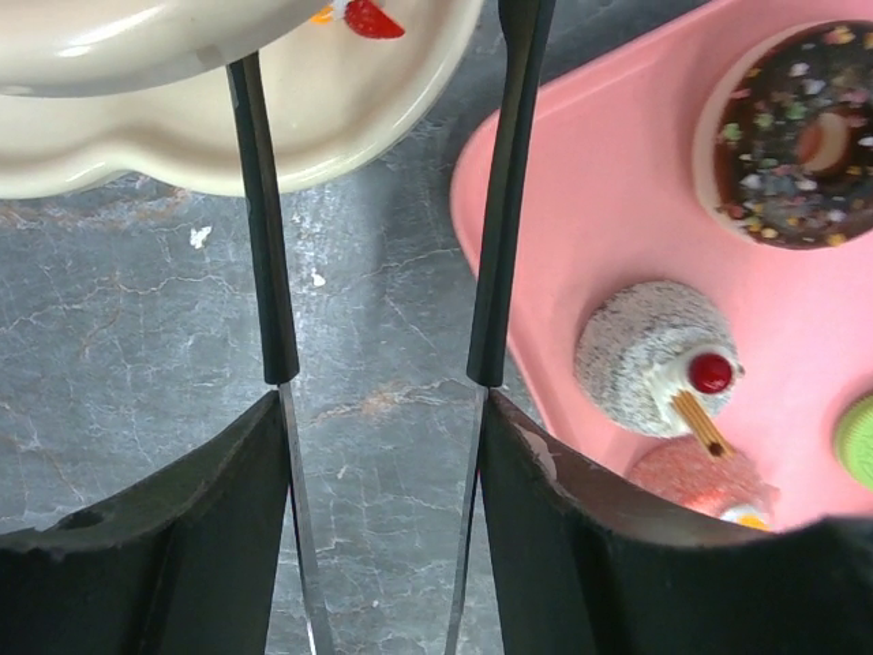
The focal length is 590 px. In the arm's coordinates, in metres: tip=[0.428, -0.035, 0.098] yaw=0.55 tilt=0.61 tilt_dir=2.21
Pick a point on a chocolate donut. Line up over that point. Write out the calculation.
Chocolate donut: pixel (821, 139)
Where the gripper would land: (399, 317)
Offset right in the image ≈ 0.130 m
Offset up in the image ≈ 0.065 m
Image right, in the arm's axes = (cos(yaw), sin(yaw)) = (cos(0.55), sin(0.55)) = (0.853, 0.523)
Image up, in the arm's axes = (-sin(yaw), cos(yaw)) = (-0.523, 0.853)
Move = offset right · image right + offset up · image up = 0.130 · (0.853, 0.523) + 0.065 · (-0.523, 0.853) = (0.077, 0.123) m
New position = tip + move = (0.428, -0.035) + (0.077, 0.123) = (0.505, 0.088) m
Length of the move = √(0.077² + 0.123²) = 0.145 m
Lined up before the move (within 0.02 m)? 0.145 ≥ 0.02, so no
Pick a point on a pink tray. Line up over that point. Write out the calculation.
Pink tray: pixel (830, 307)
Where the gripper would land: (399, 317)
Offset right in the image ≈ 0.159 m
Offset up in the image ≈ 0.006 m
Image right, in the arm's axes = (cos(yaw), sin(yaw)) = (cos(0.55), sin(0.55)) = (0.853, 0.523)
Image up, in the arm's axes = (-sin(yaw), cos(yaw)) = (-0.523, 0.853)
Move = offset right · image right + offset up · image up = 0.159 · (0.853, 0.523) + 0.006 · (-0.523, 0.853) = (0.132, 0.088) m
New position = tip + move = (0.428, -0.035) + (0.132, 0.088) = (0.560, 0.053) m
Length of the move = √(0.132² + 0.088²) = 0.159 m
Lined up before the move (within 0.02 m)? 0.159 ≥ 0.02, so no
